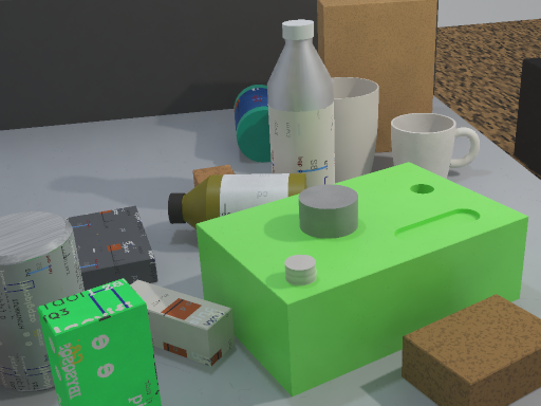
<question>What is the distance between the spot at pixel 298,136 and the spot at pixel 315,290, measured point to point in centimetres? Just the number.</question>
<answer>25.6</answer>
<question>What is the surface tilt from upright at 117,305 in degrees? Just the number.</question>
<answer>89</answer>
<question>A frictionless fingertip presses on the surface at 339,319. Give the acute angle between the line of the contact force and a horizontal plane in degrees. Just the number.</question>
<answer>0</answer>
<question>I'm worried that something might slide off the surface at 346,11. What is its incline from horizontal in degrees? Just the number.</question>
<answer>89</answer>
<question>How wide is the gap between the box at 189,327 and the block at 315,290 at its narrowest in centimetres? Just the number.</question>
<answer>0.5</answer>
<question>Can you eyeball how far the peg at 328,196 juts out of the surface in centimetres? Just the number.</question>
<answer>2.4</answer>
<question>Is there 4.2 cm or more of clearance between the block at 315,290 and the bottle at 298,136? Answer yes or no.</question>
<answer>Yes</answer>
